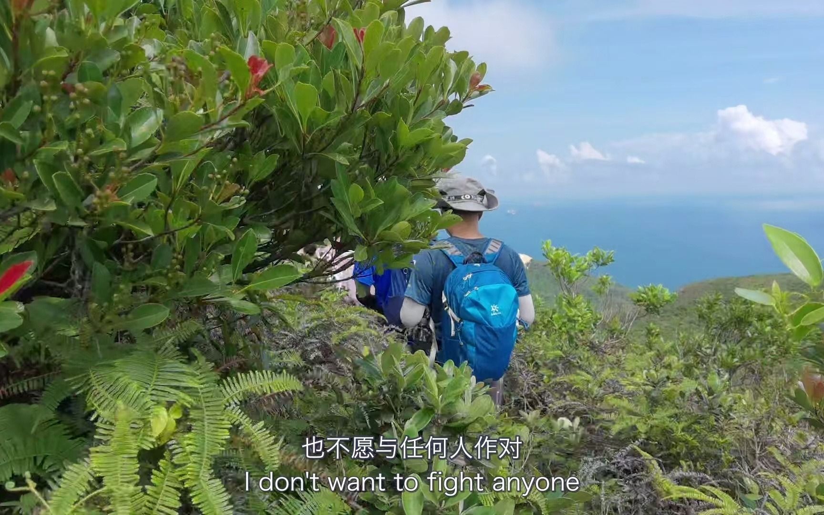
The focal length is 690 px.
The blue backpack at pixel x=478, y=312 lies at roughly 2.61 meters from the camera.
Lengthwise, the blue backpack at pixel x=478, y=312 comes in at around 0.49 meters.
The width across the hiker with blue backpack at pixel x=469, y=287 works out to 0.49 meters.
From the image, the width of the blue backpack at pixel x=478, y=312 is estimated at 0.29 meters.
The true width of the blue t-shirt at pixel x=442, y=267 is 0.47 meters.
